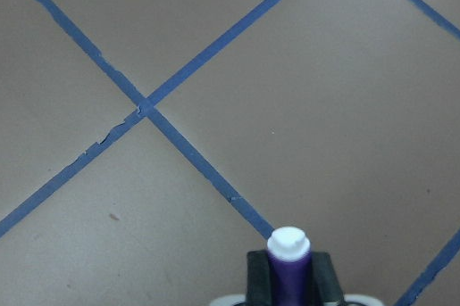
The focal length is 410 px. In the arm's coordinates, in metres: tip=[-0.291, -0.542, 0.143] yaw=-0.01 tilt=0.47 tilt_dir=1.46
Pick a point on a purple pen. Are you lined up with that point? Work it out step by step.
Purple pen: pixel (288, 286)
Going straight down, the gripper lands at: (288, 277)
Gap right in the image ~ -0.002 m
Gap up in the image ~ -0.003 m
Image right, in the arm's axes = (cos(yaw), sin(yaw)) = (cos(-0.01), sin(-0.01)) = (1.000, -0.010)
Image up, in the arm's axes = (-sin(yaw), cos(yaw)) = (0.010, 1.000)
Move = gap right * image right + gap up * image up = -0.002 * (1.000, -0.010) + (-0.003) * (0.010, 1.000) = (-0.002, -0.003) m
Goal = tip + move = (-0.291, -0.542) + (-0.002, -0.003) = (-0.293, -0.545) m
Distance to move = sqrt((-0.002)**2 + (-0.003)**2) = 0.004 m
Lined up (within 0.02 m)? 0.004 < 0.02, so yes
